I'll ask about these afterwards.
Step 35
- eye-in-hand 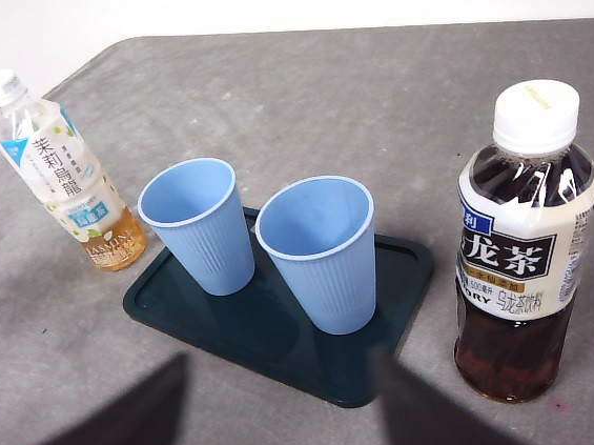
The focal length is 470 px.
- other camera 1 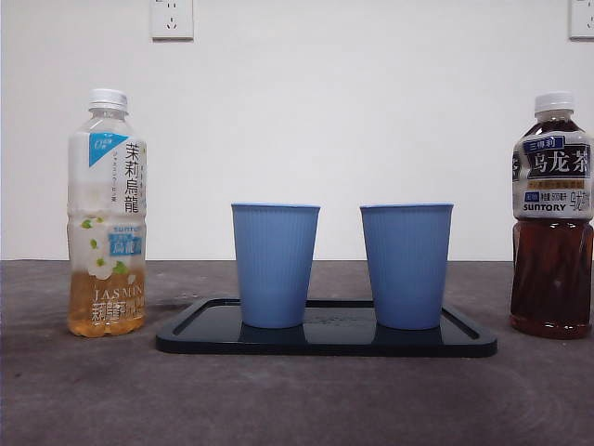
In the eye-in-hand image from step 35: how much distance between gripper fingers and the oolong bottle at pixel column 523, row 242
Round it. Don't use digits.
Fourteen centimetres
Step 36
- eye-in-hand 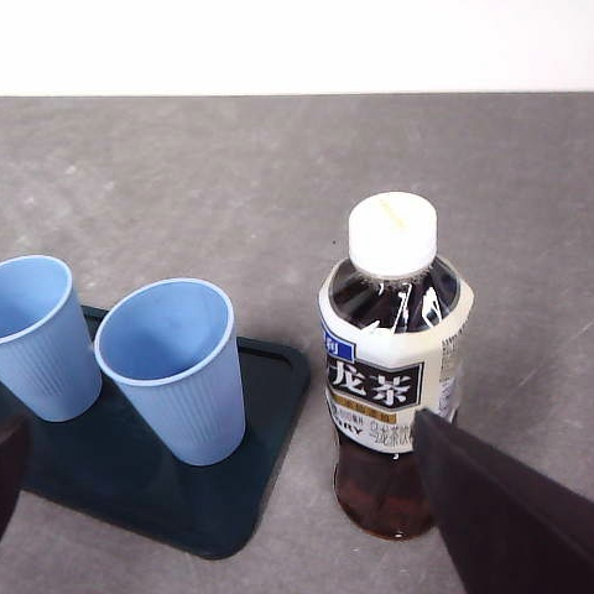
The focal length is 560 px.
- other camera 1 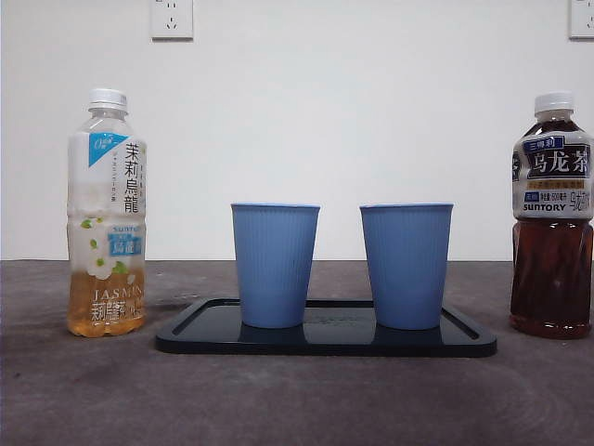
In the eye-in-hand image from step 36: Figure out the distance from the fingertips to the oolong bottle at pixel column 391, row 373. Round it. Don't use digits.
Twelve centimetres
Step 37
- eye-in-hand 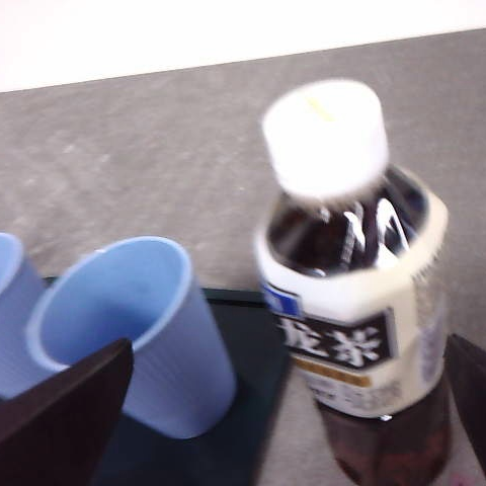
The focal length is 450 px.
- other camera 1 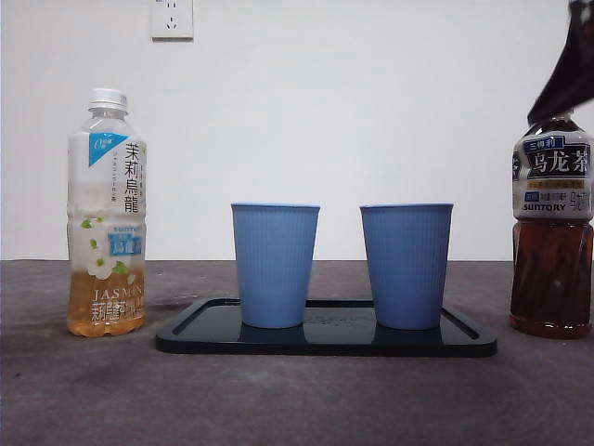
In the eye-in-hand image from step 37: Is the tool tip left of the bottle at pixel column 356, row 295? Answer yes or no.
Yes
